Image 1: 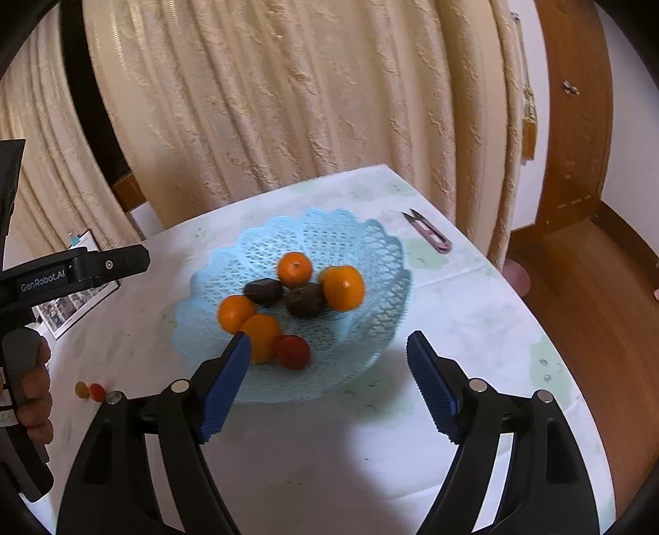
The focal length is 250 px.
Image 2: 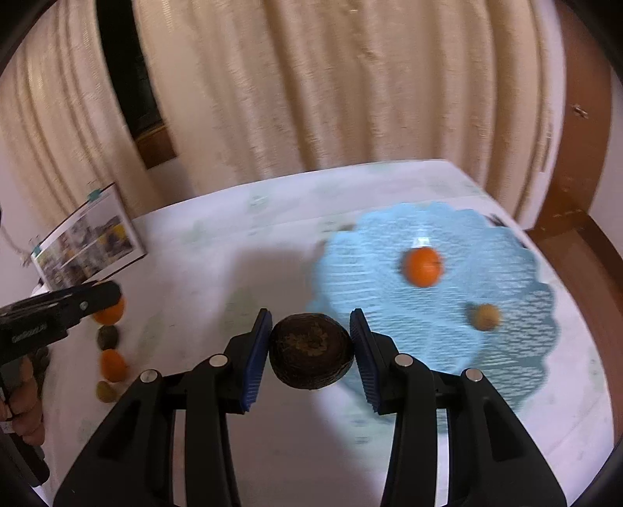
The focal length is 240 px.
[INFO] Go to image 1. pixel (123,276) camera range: 11.7 centimetres
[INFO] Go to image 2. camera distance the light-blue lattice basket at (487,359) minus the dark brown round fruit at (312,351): 5.0 centimetres
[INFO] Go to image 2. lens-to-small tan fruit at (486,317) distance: 16.0 centimetres
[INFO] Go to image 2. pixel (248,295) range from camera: 25.2 centimetres
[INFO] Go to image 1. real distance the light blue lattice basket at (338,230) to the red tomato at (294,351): 13.8 centimetres
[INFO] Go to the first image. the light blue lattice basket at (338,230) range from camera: 26.9 centimetres
